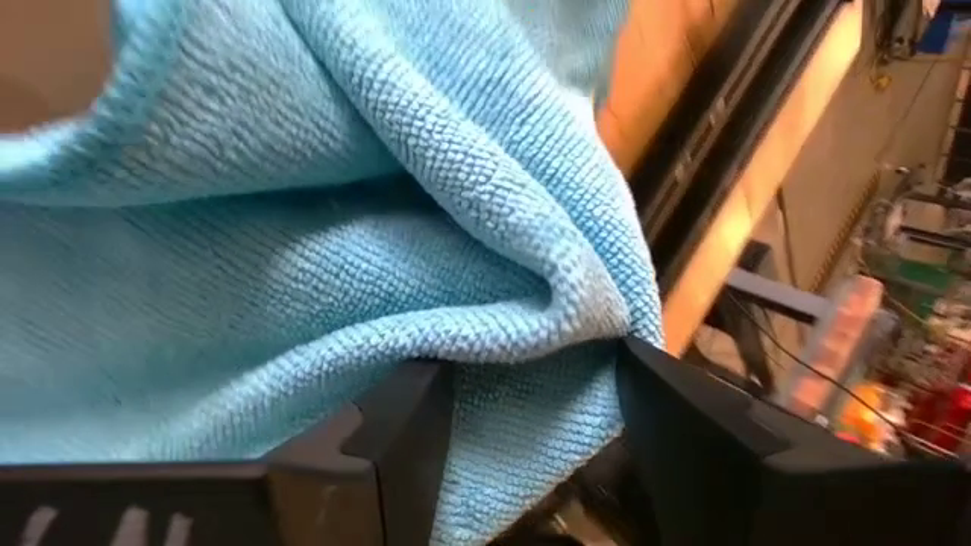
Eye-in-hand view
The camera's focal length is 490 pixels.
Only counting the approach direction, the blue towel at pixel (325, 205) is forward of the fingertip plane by 0.4 inches.
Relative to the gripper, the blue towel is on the left.
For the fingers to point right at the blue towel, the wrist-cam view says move up.
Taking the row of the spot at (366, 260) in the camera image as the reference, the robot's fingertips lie below it.
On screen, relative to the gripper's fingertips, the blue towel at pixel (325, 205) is higher.
